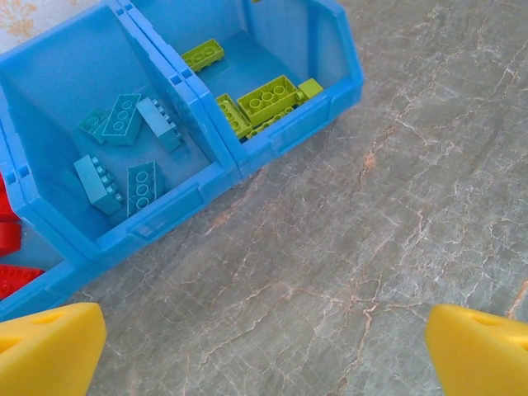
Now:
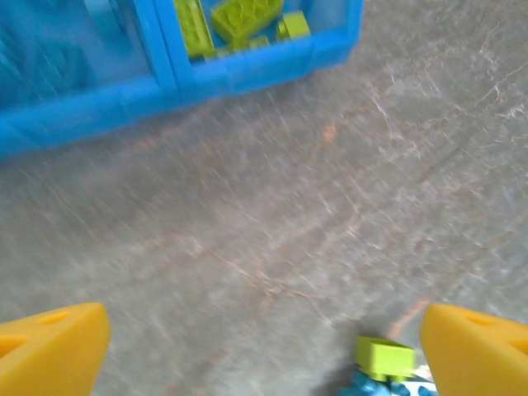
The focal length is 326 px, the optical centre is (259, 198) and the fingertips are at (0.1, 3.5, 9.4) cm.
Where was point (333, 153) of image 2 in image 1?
[379, 175]
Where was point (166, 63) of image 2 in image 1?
[223, 149]
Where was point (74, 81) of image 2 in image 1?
[159, 188]
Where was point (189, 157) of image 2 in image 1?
[259, 217]
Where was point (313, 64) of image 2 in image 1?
[335, 111]
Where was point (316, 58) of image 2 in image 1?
[334, 107]
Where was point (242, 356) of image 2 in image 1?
[364, 380]
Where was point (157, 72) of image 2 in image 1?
[219, 158]
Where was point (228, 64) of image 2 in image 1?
[269, 135]
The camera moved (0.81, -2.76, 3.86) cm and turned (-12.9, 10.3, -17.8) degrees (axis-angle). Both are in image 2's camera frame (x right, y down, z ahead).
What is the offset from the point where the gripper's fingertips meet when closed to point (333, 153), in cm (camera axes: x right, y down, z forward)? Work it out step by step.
In image 1: (379, 175)
Lens distortion: small
With the camera's turn undone = (379, 175) rotated by (12.9, -10.3, 17.8) degrees = (332, 132)
Parallax in y = 132 − 153 = -21 px
Pixels from centre = 132 − 198 = -66 px
Depth = (focal length × move down − pixels from centre × move ahead) ÷ parallax = (326 × (-2.76) − (-66) × 3.86) ÷ (-21) = (-899.76 − (-254.76)) ÷ (-21) = -645 ÷ (-21) = 30.7 cm
Right of the camera = (x − centre x) × depth ÷ focal length = (333 − 259) × 30.7 ÷ 326 = 7.0 cm
Down from the camera = (y − centre y) × depth ÷ focal length = (153 − 198) × 30.7 ÷ 326 = -4.2 cm
Offset = (right, down, depth) − fingertips = (7.0, -4.2, 30.7) − (0.1, 3.5, 9.4) = (6.9, -7.7, 21.3) cm
If I closed now, would that point be between the fingertips? no
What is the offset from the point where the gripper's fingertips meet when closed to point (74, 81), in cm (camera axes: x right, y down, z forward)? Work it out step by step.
In image 1: (159, 188)
Lens distortion: small
With the camera's turn undone = (159, 188) rotated by (12.9, -10.3, 17.8) degrees = (106, 66)
Parallax in x = 106 − 74 = 32 px
Pixels from centre = 106 − 259 = -153 px
Depth = (focal length × move right − pixels from centre × move ahead) ÷ parallax = (326 × 0.81 − (-153) × 3.86) ÷ 32 = (264.06 − (-590.58)) ÷ 32 = 854.64 ÷ 32 = 26.7 cm
Right of the camera ≈ -15.4 cm
Down from the camera ≈ -9.8 cm
Offset = (right, down, depth) − fingertips = (-15.4, -9.8, 26.7) − (0.1, 3.5, 9.4) = (-15.5, -13.3, 17.3) cm
If I closed now, would that point be between the fingertips? no
